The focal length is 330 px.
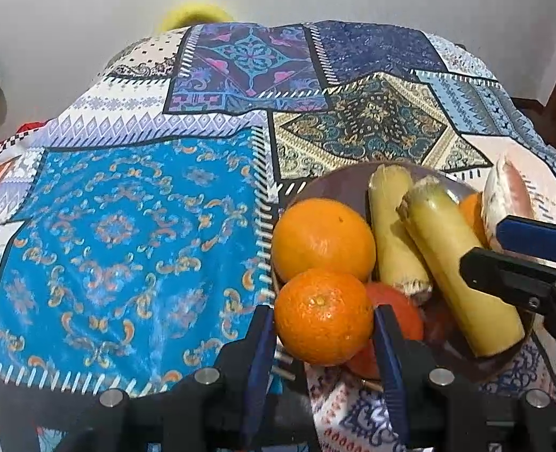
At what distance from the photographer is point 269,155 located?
30.2 cm

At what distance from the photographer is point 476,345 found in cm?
15.2

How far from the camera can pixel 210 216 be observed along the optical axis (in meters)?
0.24

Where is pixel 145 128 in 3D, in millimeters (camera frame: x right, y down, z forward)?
(-147, -104, 328)

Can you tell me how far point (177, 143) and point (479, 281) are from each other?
295mm

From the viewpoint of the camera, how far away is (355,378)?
0.563 feet

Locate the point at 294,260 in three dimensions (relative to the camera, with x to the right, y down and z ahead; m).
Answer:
(0.009, 0.019, 0.178)

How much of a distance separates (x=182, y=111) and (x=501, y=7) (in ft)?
5.55

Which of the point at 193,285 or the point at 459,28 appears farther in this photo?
the point at 459,28

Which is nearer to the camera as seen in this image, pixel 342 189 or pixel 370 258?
pixel 370 258

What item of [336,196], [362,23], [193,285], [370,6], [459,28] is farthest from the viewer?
[459,28]

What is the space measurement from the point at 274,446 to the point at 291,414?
0.069ft

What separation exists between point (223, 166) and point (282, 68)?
0.747 feet

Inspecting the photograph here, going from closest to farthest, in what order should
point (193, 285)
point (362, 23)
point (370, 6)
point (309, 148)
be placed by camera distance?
point (193, 285) < point (309, 148) < point (362, 23) < point (370, 6)

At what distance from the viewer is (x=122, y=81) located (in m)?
0.36

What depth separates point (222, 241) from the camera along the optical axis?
0.22 meters

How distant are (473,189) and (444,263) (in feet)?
0.39

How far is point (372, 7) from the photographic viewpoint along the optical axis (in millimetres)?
1079

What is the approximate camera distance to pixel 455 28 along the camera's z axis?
117.6 centimetres

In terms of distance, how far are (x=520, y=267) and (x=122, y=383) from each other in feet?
0.70

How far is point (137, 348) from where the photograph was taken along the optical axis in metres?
0.18

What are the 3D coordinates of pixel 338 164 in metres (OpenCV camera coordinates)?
(0.057, -0.060, 0.307)

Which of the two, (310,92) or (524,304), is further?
(310,92)
